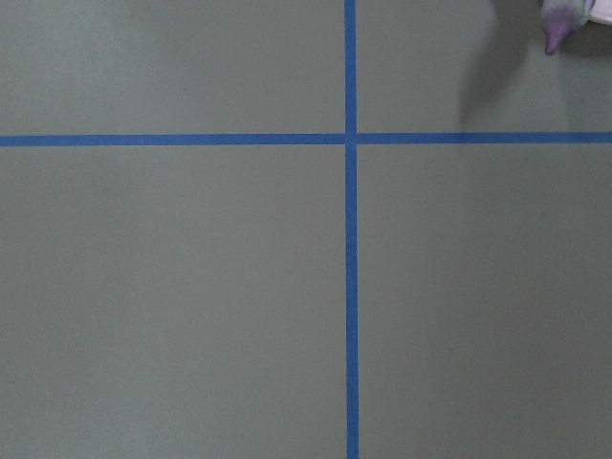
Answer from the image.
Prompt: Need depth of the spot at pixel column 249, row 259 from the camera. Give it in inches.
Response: 15.4 inches

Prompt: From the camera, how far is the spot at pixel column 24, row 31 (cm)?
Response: 41.2 centimetres

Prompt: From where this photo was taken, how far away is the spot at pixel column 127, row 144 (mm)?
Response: 401 millimetres

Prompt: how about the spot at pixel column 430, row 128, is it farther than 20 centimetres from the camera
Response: Yep

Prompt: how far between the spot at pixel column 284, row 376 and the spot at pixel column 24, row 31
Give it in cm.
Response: 39.8 centimetres

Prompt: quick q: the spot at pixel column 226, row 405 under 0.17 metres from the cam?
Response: Nope

